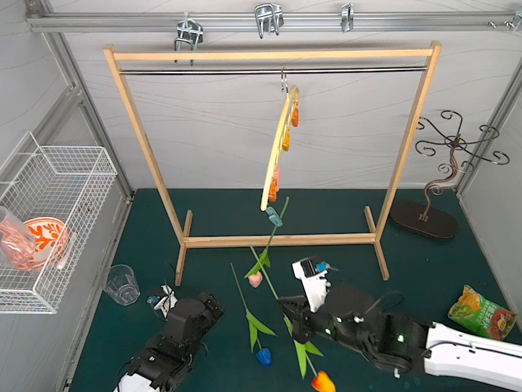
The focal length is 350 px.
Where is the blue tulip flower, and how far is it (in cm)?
(265, 357), 83.9 cm
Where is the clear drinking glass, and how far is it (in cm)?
(122, 286), 98.8 cm
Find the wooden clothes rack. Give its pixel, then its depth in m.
(373, 239), 1.082 m
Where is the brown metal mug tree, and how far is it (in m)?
(408, 215), 1.145 m
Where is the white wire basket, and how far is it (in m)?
(57, 194), 0.789 m
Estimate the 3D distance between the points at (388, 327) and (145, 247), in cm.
80.6
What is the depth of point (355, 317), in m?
0.51
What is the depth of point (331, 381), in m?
0.67
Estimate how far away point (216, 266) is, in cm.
104.7
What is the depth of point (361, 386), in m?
0.82
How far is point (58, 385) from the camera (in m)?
0.87
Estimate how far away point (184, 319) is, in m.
0.62
